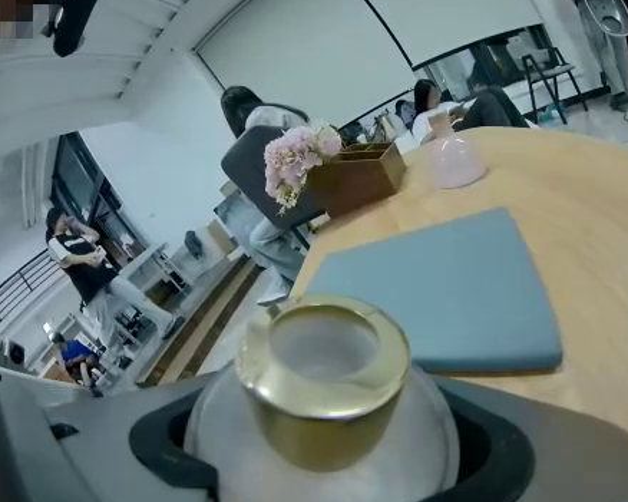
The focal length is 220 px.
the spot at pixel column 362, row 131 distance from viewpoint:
205.3 cm
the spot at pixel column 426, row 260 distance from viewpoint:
16.8 cm
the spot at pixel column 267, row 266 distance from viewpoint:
220.6 cm
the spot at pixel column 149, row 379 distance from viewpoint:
122.1 cm
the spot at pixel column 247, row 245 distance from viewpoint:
217.0 cm
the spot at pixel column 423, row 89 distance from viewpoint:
136.7 cm
